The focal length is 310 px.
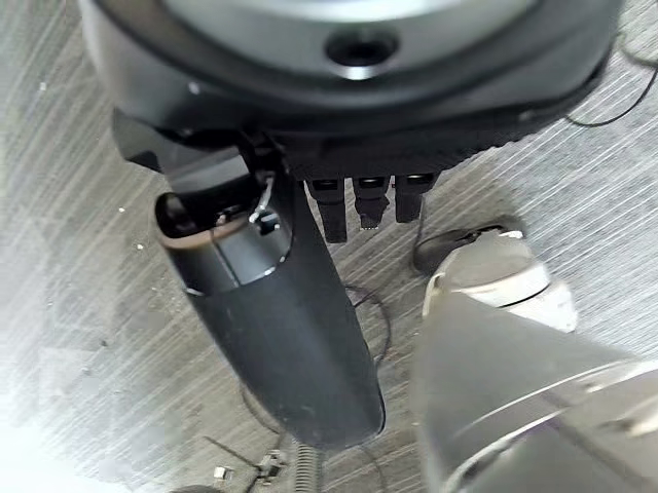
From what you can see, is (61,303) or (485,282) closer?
(485,282)

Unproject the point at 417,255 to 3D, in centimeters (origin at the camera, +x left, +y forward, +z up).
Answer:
(-16.5, 56.9, 0.3)

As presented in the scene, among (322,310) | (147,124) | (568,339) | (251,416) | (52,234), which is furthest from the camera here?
(52,234)

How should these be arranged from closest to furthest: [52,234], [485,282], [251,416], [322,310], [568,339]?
[322,310]
[568,339]
[485,282]
[251,416]
[52,234]

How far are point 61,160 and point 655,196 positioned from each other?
1.246 metres

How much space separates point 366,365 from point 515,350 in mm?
98

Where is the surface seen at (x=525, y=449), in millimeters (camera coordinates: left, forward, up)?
(-70, 109, -68)

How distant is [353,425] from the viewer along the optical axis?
104 mm

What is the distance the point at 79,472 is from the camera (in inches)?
38.55

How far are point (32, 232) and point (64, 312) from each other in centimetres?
24.3

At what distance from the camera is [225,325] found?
0.217 feet

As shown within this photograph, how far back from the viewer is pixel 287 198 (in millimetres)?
68

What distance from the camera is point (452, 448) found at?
12.7 centimetres

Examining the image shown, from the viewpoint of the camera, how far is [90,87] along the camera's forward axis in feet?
2.424

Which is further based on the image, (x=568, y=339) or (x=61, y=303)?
(x=61, y=303)

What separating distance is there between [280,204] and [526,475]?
0.394 feet

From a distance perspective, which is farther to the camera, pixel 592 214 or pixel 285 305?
pixel 592 214

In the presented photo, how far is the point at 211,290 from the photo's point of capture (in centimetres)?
6.4

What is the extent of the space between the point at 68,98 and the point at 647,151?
118.6 centimetres

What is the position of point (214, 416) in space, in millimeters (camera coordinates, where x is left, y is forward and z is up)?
(286, 782, -402)

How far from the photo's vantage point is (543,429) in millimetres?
112

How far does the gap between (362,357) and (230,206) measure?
0.213ft

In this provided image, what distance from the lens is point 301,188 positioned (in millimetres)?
77
